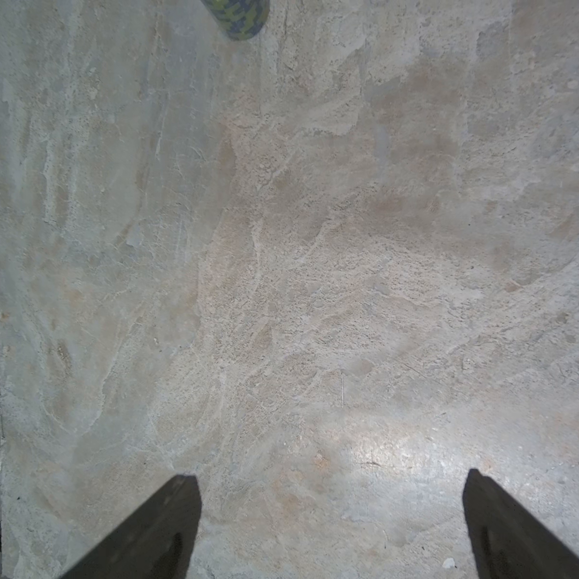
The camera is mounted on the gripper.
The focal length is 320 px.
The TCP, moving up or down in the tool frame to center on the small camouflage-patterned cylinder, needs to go 14 cm up.
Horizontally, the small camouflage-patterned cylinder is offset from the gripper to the left.
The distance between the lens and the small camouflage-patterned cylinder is 21 cm.
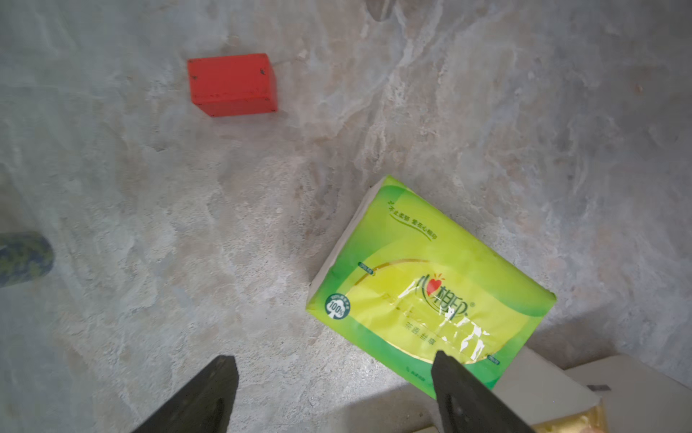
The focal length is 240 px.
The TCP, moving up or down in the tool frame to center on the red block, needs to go 10 cm up.
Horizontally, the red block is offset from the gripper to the left.
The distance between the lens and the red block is 17 cm.
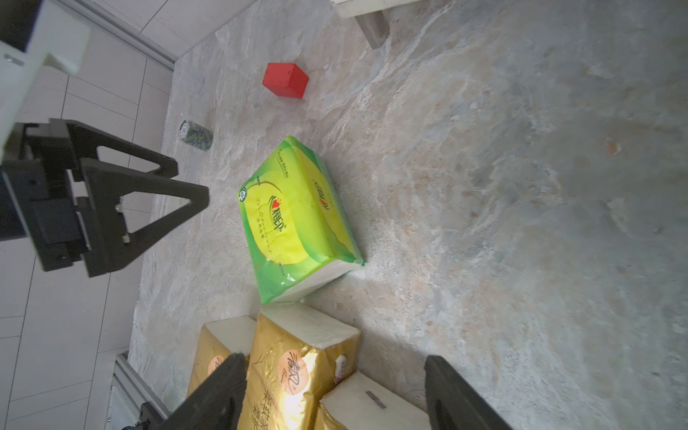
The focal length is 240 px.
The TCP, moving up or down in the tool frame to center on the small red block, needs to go 11 cm up.
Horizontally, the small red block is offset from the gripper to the left.
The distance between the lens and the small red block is 32 cm.
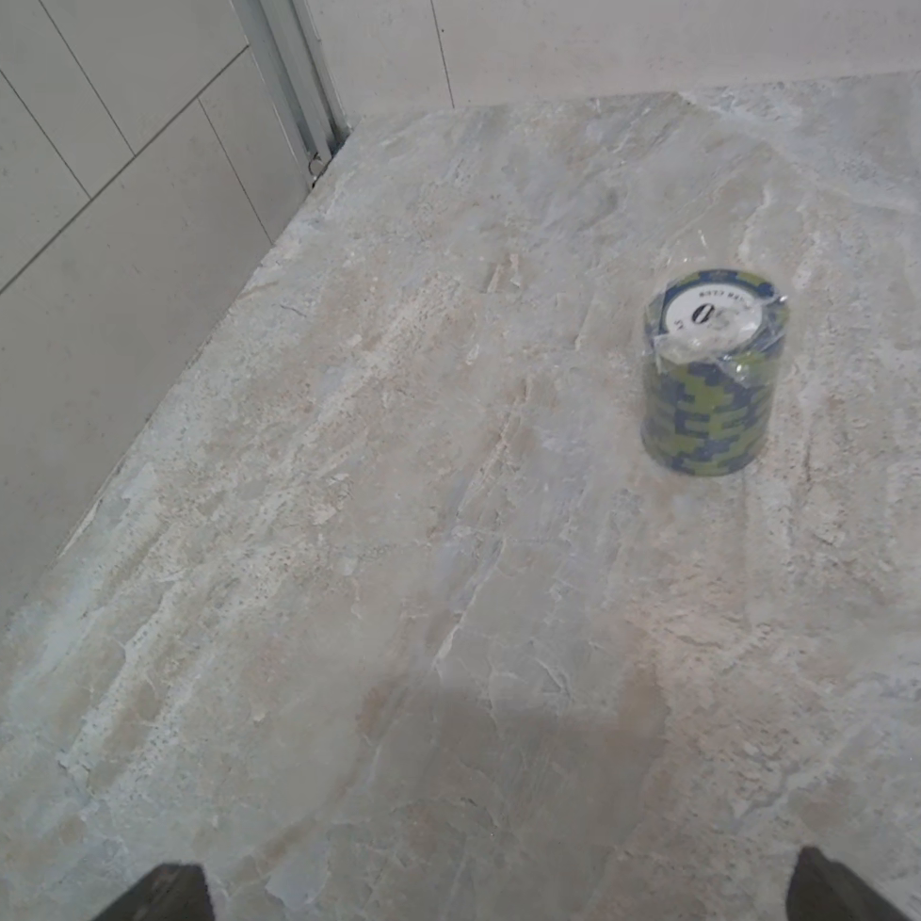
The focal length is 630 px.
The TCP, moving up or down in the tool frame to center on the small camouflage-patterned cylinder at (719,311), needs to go 6 cm up.
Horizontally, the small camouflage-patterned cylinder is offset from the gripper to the right.
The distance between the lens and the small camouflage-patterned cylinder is 17 cm.
